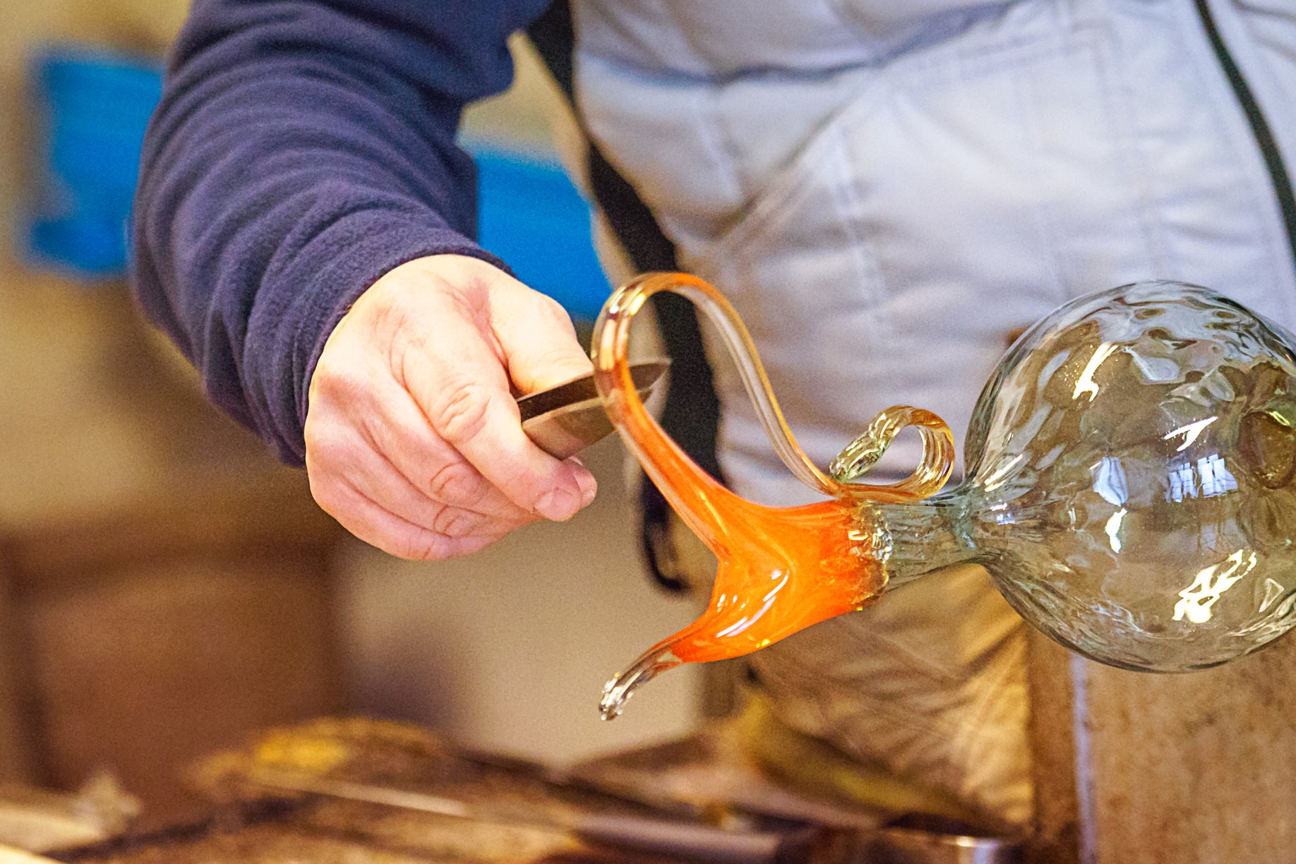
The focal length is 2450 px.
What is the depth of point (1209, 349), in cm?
73.6
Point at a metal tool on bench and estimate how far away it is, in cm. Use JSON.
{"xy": [806, 858], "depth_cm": 93.2}
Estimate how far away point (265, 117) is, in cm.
85.3
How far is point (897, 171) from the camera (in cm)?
91.5
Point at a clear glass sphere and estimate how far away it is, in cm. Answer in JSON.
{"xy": [1160, 476], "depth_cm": 72.2}
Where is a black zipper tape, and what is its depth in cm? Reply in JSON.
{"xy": [1218, 42], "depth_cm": 90.4}
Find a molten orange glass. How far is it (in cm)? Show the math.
Pixel: (745, 532)
Opposite edges: (639, 279), (818, 622)
Size in the image = √((818 − 639)² + (622 − 279)²) = 387 px
Actual size ≈ 10.9 cm
Distance from the camera = focal length × actual size ÷ size in the image = 2450 × 10.9 ÷ 387 = 69.0 cm
